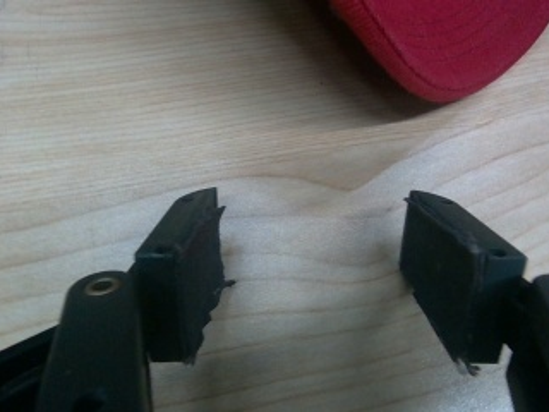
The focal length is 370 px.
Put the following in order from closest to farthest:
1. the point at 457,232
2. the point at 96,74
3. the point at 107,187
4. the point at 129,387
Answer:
1. the point at 129,387
2. the point at 457,232
3. the point at 107,187
4. the point at 96,74

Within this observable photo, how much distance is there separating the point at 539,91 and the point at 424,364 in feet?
0.364

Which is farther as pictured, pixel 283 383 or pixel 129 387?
pixel 283 383

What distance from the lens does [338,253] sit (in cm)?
10.9

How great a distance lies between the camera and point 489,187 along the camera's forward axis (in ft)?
0.393

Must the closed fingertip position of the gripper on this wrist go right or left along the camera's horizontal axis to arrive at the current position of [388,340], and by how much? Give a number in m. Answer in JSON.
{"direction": "right", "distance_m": 0.020}

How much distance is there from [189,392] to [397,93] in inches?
4.67

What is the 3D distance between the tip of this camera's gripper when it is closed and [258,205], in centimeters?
1.8

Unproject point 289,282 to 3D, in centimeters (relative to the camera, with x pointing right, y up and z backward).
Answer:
(0.4, -2.2, -10.6)

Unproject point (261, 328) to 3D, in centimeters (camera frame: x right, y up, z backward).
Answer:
(-0.3, -3.3, -10.1)

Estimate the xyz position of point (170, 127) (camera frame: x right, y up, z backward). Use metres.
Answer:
(-0.036, 0.027, -0.128)

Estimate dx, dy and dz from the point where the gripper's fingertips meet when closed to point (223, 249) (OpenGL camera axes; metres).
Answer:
(-0.026, -0.006, 0.002)

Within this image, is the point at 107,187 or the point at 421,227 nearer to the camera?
the point at 421,227

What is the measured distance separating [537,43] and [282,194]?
0.124 metres

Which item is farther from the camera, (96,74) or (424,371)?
(96,74)

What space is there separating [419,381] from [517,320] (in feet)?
0.129

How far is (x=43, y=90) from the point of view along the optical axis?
135mm

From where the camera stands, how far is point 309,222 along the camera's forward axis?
114 mm

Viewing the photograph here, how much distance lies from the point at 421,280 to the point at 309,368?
0.037 meters

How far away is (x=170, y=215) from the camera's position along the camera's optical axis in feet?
0.268

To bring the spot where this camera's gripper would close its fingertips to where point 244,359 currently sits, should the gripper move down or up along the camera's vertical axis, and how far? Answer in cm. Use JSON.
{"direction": "down", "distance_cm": 3.4}

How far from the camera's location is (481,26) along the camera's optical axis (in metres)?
0.144

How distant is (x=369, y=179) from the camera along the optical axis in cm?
12.0

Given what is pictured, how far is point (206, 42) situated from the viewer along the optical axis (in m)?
0.146

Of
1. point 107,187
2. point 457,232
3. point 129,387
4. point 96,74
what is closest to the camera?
point 129,387

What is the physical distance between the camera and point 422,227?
83 millimetres

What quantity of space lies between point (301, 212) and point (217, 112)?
48 mm
